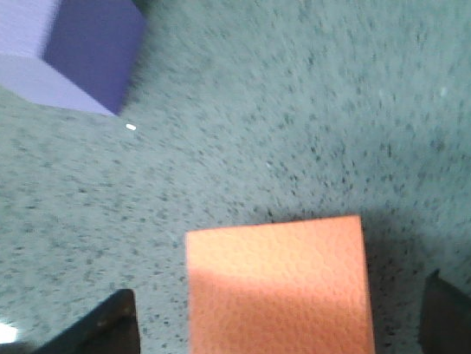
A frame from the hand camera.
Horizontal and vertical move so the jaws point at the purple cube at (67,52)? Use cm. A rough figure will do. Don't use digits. Left nine centimetres, up six centimetres
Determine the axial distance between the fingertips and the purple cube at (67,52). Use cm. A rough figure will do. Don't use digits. Ten centimetres
